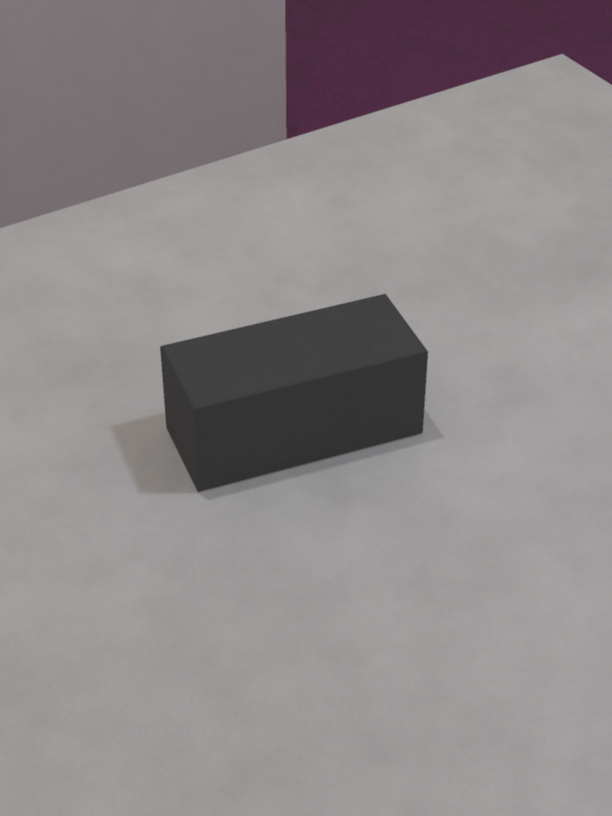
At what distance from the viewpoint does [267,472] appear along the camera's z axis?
0.66 metres

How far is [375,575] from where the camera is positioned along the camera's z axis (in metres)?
0.61

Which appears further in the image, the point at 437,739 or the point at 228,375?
the point at 228,375

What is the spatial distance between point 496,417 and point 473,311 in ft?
0.26

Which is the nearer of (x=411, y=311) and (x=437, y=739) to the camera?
(x=437, y=739)

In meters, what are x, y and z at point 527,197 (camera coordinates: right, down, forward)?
(0.120, -0.114, 0.825)

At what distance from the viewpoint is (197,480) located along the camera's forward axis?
642 mm

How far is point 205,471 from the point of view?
2.101ft

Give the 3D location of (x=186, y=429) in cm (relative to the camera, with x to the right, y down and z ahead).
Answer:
(-5.0, 0.9, 63.8)

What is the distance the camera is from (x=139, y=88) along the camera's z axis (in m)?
1.79

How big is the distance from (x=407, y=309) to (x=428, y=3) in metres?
1.80

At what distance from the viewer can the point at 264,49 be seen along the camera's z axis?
1851 mm

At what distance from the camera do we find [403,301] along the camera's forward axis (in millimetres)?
752

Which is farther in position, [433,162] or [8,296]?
[433,162]

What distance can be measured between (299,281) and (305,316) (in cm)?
10.4

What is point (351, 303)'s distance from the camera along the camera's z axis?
0.67 metres

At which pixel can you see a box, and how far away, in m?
[293,390], 0.631 m

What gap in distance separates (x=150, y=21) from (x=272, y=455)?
3.933 ft
